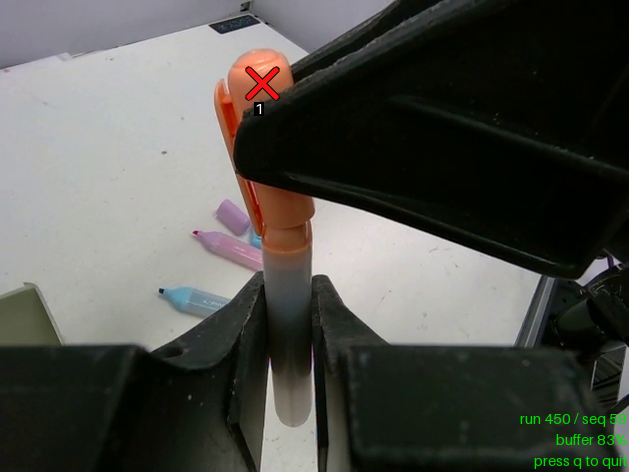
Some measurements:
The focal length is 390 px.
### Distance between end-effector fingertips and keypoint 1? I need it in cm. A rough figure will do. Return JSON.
{"value_cm": 8}

